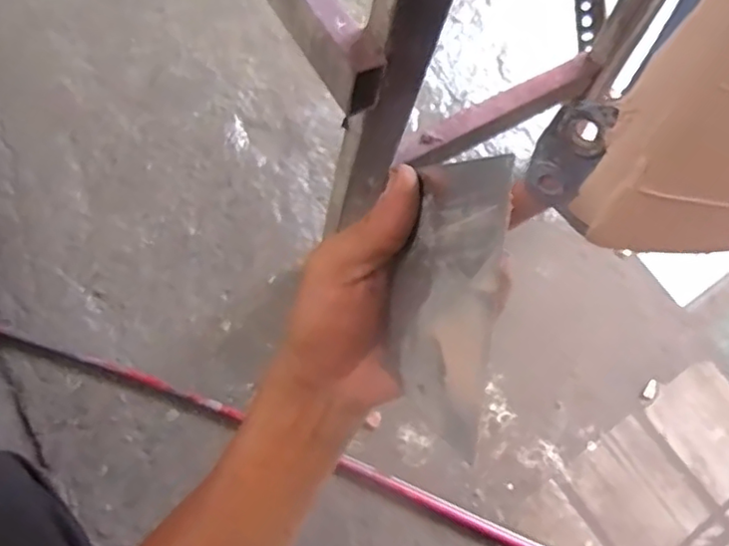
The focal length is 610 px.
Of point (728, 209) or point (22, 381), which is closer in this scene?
point (728, 209)

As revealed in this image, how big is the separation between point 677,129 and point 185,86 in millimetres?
769

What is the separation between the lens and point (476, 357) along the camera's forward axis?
0.245 metres

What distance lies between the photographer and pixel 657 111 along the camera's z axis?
0.707ft

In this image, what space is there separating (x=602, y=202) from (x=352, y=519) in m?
0.537

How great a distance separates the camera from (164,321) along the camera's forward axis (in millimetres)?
745

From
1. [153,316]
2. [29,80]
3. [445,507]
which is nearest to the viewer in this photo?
[445,507]

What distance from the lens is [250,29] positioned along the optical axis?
0.915m

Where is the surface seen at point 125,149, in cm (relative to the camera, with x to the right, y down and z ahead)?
(-32.1, -16.5, 81.2)

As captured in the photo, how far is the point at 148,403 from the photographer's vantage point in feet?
2.336

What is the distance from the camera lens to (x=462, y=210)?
0.829ft

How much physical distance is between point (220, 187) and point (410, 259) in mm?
573

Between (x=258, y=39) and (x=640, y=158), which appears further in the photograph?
(x=258, y=39)

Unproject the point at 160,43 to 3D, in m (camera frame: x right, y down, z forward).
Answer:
(-0.293, -0.329, 0.868)

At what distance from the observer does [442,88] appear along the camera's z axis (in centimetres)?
89.6

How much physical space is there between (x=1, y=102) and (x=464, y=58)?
657mm

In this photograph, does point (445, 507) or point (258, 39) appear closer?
point (445, 507)

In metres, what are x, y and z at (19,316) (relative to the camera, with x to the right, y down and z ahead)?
(-0.419, 0.053, 0.735)

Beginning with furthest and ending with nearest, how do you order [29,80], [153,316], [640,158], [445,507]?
[29,80] > [153,316] > [445,507] > [640,158]

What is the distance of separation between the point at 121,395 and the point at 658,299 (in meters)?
0.670

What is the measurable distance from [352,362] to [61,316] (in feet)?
1.822

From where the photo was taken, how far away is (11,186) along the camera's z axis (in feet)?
2.561

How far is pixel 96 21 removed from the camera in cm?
85.7
